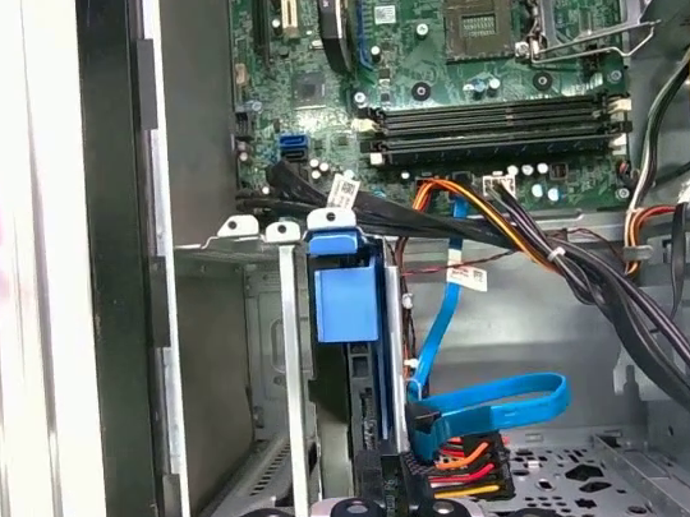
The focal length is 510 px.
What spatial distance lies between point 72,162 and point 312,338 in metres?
0.28

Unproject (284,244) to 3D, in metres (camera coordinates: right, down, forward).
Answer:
(-0.022, -0.005, 0.188)

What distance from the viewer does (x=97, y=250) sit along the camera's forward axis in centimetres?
17.5

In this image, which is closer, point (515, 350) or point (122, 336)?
point (122, 336)

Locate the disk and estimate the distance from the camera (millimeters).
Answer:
(346, 304), 182 millimeters

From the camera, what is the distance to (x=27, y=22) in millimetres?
379

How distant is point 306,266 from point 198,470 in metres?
0.11

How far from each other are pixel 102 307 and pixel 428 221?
15.7cm

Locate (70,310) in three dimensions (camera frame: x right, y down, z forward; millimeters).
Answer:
(-197, 38, 365)

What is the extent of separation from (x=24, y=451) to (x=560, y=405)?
1.217 feet

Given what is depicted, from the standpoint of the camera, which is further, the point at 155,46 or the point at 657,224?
the point at 657,224

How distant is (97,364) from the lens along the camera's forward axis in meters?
0.17

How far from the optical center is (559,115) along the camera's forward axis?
1.007ft

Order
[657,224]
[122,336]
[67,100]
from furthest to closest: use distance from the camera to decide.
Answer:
[67,100] > [657,224] > [122,336]

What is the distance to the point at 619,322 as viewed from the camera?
0.22m

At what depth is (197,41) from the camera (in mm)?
272

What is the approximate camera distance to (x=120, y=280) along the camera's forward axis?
174 mm

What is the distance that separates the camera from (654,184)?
31.0 centimetres
